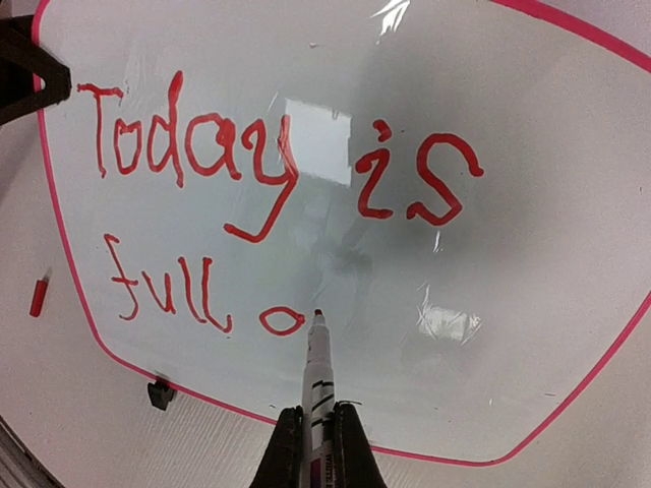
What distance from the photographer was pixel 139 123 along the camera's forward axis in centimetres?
14.3

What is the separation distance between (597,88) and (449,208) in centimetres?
7.8

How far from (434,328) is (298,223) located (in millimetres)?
84

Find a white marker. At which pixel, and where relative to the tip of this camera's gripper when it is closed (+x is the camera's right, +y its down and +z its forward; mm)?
(317,371), offset (0, -12, 14)

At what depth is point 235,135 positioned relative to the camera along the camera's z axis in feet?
0.45

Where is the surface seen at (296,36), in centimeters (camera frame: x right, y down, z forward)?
(-0.8, -7.5, 11.1)

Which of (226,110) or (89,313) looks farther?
(89,313)

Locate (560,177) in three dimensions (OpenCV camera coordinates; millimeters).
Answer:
(94, -26, 112)

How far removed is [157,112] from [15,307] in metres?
0.35

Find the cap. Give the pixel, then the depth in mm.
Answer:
(38, 297), 293 mm

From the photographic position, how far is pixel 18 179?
344 millimetres

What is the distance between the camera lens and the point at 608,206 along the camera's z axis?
111mm

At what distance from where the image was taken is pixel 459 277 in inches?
5.72

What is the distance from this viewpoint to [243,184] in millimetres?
147

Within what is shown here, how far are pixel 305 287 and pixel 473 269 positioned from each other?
79mm

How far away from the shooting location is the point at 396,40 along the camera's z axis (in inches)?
4.10

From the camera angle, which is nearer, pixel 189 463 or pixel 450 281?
pixel 450 281

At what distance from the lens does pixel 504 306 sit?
14.7 centimetres

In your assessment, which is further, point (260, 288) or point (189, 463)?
point (189, 463)
